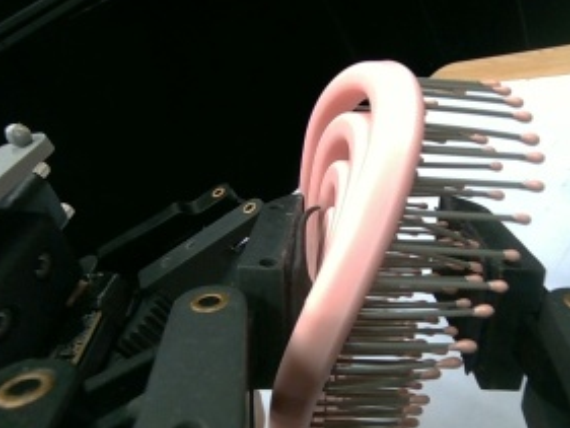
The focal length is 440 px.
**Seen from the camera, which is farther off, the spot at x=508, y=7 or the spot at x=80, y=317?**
The spot at x=508, y=7.

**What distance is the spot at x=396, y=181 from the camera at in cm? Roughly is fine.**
6 centimetres.

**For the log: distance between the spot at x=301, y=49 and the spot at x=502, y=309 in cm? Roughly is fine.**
131 centimetres.

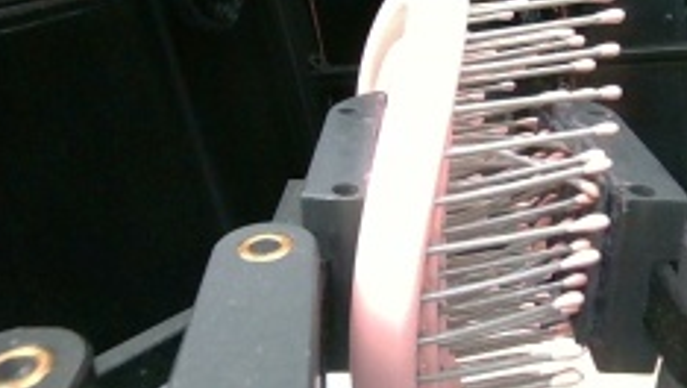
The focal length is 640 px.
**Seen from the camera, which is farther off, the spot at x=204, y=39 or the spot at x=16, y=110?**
The spot at x=204, y=39.

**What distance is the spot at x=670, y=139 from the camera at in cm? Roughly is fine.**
155 centimetres.

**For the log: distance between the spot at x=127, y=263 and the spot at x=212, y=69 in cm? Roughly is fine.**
45 centimetres.

